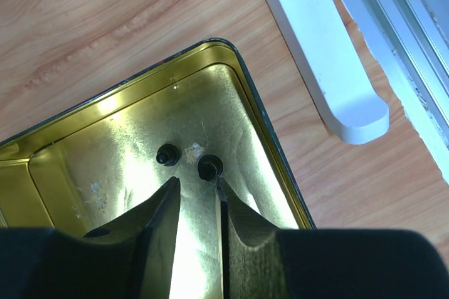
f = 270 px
The side-to-side move that centers the gripper on the shiny yellow rectangular tray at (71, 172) is 4in left.
